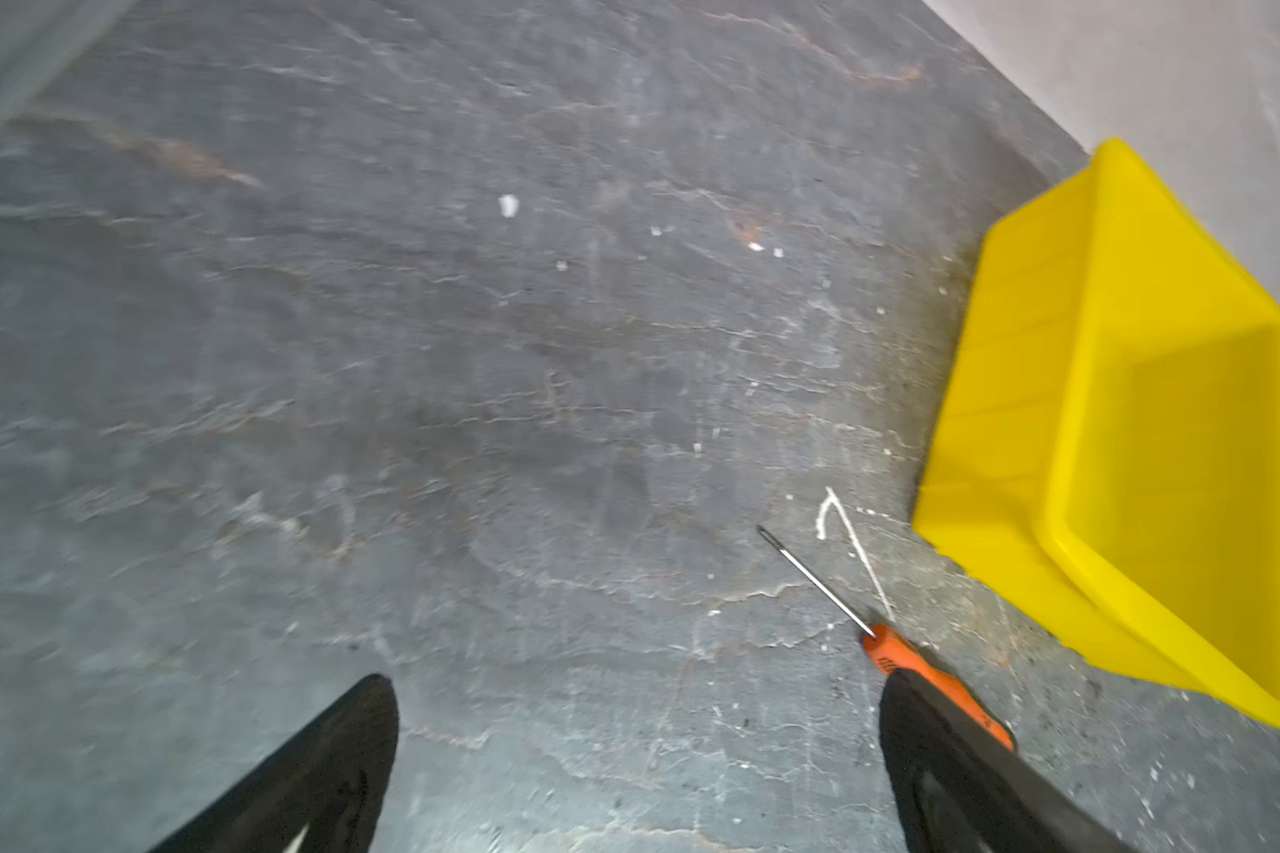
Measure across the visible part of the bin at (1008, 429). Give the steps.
Physical span: about 25.5 cm
Edges: (1094, 665), (1208, 233)
Span in the image = sqrt((1208 - 1094)^2 + (665 - 233)^2) = 447 px
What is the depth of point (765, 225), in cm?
27.5
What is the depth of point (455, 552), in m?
0.190
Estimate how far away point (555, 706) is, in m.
0.192
